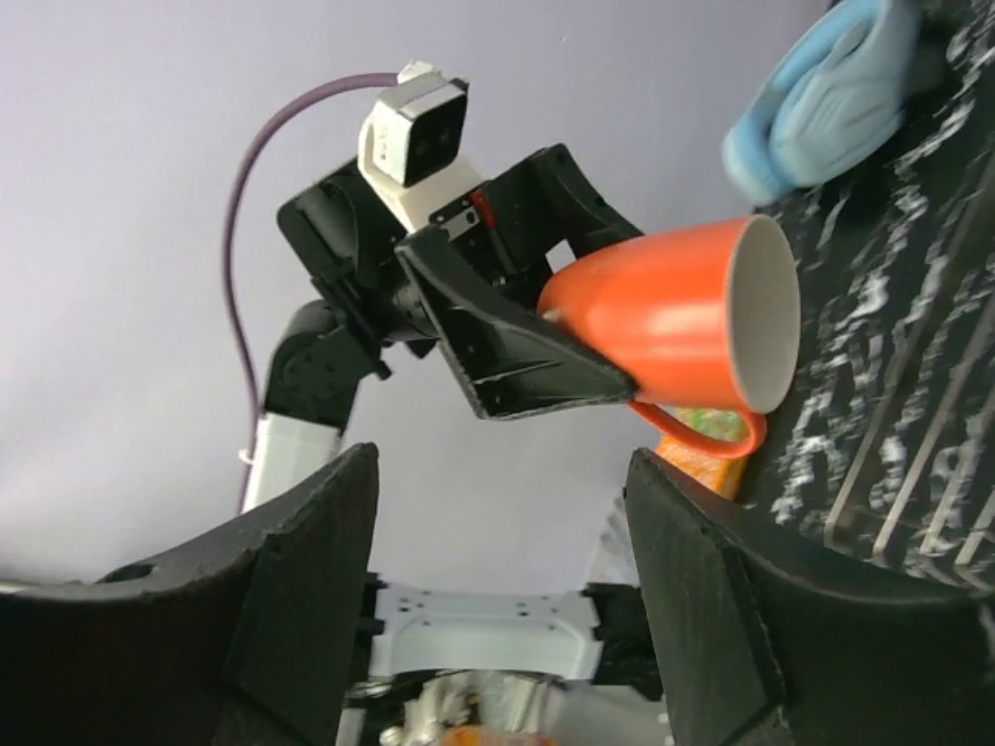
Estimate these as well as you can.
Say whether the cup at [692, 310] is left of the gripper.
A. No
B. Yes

A. No

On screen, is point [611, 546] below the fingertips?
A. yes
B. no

A. yes

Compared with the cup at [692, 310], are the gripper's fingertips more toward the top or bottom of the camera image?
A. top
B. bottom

B. bottom

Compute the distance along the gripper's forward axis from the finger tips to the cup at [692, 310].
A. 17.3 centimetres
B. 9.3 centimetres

B. 9.3 centimetres

